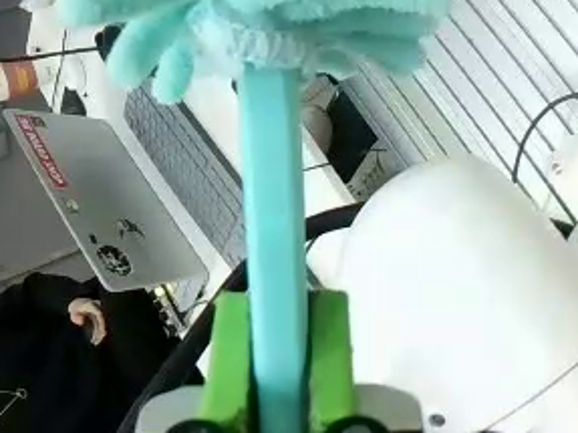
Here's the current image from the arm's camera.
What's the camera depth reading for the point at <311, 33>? It's roughly 11 cm from the lens.
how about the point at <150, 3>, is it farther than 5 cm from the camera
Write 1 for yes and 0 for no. 1
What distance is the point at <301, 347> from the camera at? 12 cm.
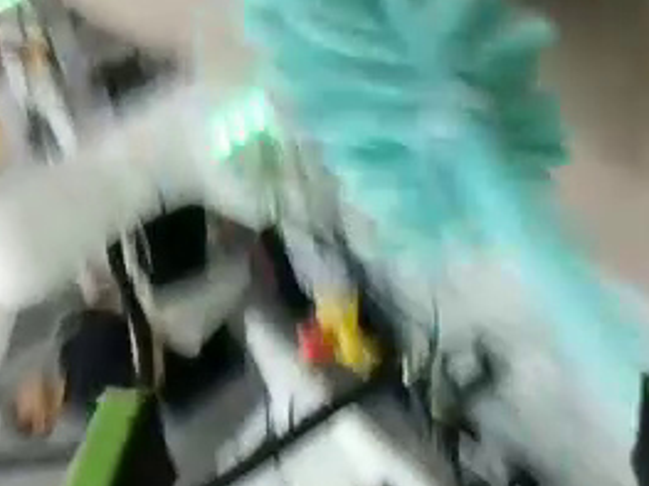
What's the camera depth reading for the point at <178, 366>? It's roughly 298 cm from the lens.
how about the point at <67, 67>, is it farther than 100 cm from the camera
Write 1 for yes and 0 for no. 1
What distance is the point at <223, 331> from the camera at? 306 cm.
